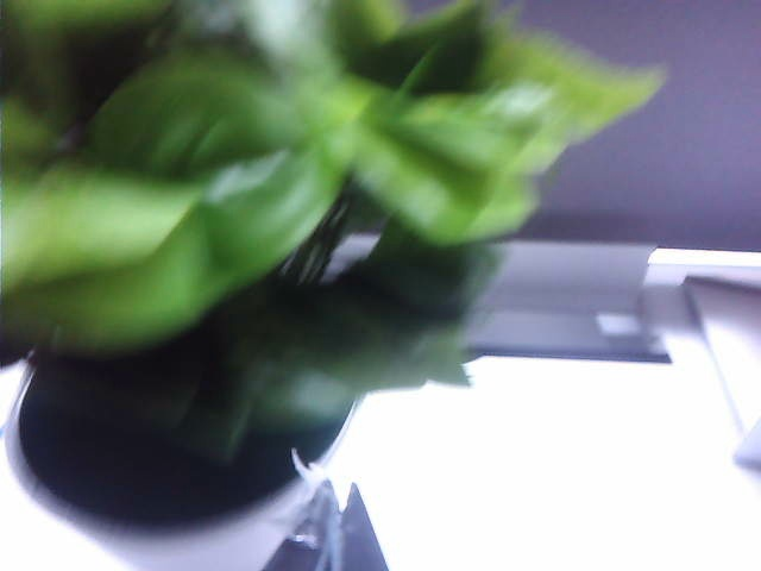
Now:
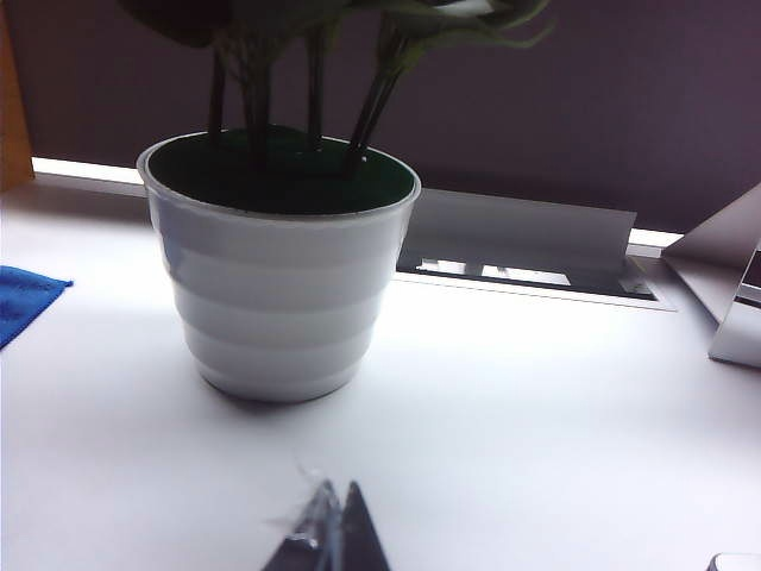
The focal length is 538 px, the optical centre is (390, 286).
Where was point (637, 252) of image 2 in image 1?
[659, 280]
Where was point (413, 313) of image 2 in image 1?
[387, 426]
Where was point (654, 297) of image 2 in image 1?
[669, 359]
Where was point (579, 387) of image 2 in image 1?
[573, 538]
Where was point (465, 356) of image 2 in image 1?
[443, 498]
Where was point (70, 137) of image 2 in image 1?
out of view
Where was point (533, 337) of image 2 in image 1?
[524, 452]
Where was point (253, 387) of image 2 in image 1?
out of view
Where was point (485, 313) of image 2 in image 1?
[470, 415]
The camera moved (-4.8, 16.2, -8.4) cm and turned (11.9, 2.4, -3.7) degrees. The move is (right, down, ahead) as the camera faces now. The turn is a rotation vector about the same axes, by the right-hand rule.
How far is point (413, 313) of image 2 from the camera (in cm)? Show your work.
Match in image 1: (387, 426)
Lens distortion: small
With the camera's turn undone = (387, 426) rotated by (-11.9, -2.4, 3.7) degrees = (350, 553)
Parallax in y = 553 − 313 = 240 px
Pixels from centre = 553 − 286 = 267 px
Depth = (focal length × move down − pixels from centre × move ahead) / parallax = (538 × 16.2 − 267 × (-8.4)) / 240 = (8715.6 − (-2242.8)) / 240 = 10958.4 / 240 = 45.7 cm
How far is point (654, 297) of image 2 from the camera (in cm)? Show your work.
Match in image 1: (669, 359)
Lens distortion: small
With the camera's turn undone = (669, 359) rotated by (-11.9, -2.4, 3.7) degrees = (646, 493)
Parallax in y = 493 − 297 = 196 px
Pixels from centre = 493 − 286 = 207 px
Depth = (focal length × move down − pixels from centre × move ahead) / parallax = (538 × 16.2 − 207 × (-8.4)) / 196 = (8715.6 − (-1738.8)) / 196 = 10454.4 / 196 = 53.3 cm
